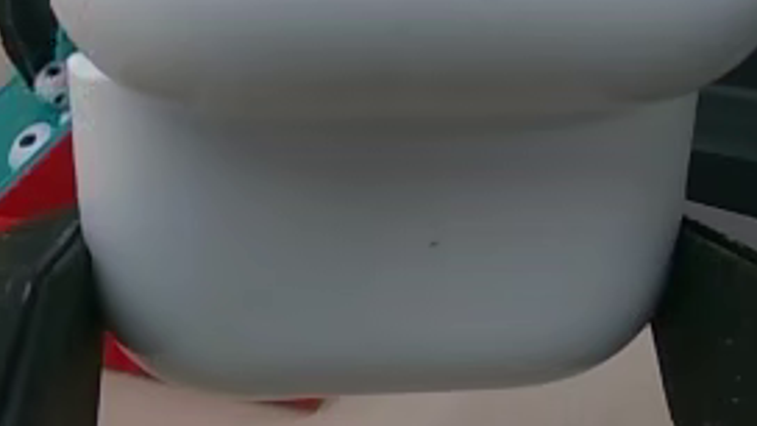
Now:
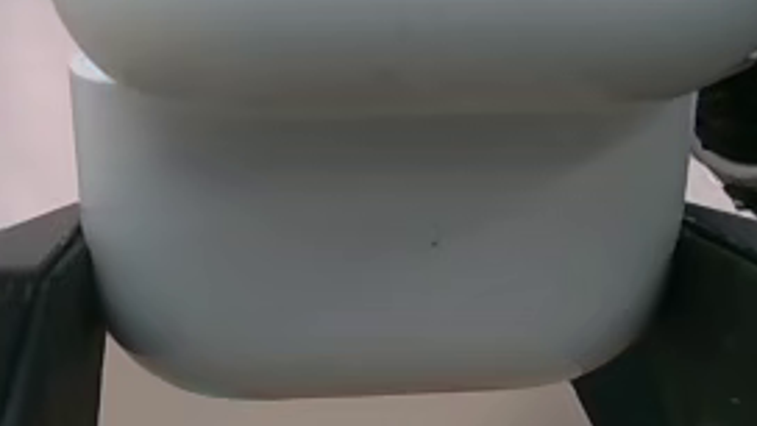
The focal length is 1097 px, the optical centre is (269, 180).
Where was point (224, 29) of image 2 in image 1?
moved
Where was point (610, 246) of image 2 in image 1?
moved
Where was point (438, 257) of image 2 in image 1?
moved
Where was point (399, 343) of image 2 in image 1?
moved
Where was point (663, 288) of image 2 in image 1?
on the gripper
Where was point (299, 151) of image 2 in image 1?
moved
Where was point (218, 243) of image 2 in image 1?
moved
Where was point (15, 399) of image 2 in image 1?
on the gripper
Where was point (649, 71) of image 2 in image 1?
on the gripper
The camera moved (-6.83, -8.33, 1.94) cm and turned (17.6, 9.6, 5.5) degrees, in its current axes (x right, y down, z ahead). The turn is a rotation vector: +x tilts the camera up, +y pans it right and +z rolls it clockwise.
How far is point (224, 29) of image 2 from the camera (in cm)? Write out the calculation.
Same point in image 1: it moved, so can't triangulate
Depth by eye ~ 6.9 cm
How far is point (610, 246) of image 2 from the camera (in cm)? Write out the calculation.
Same point in image 1: it moved, so can't triangulate
Depth by eye ~ 8.5 cm
